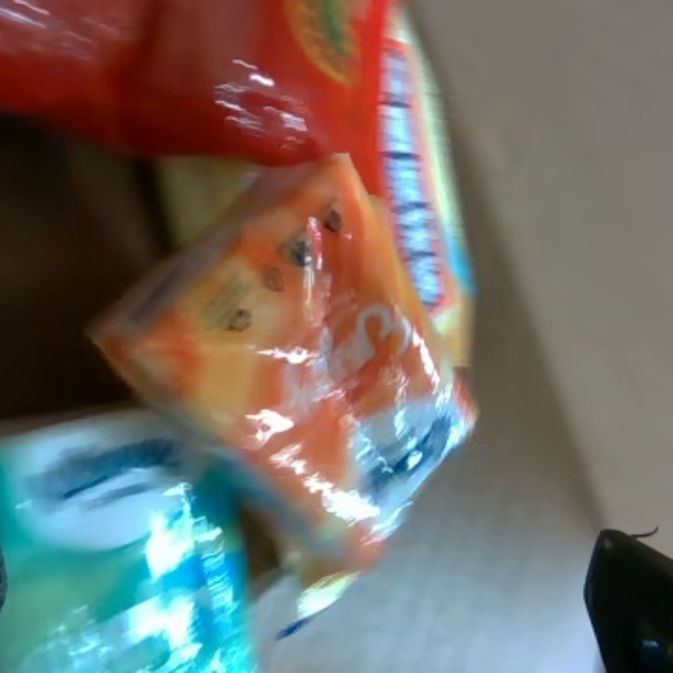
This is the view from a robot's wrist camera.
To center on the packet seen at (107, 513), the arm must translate left.
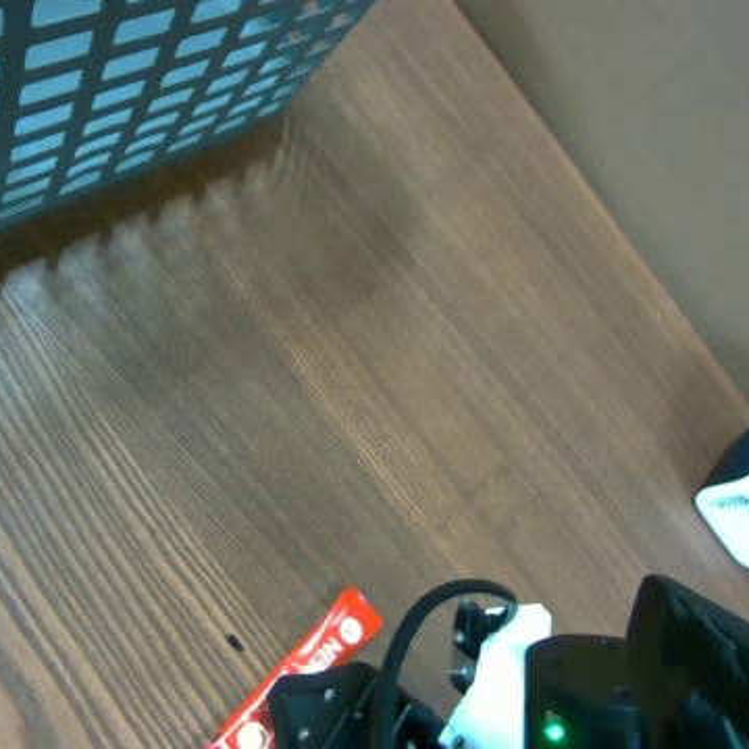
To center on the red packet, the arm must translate right.
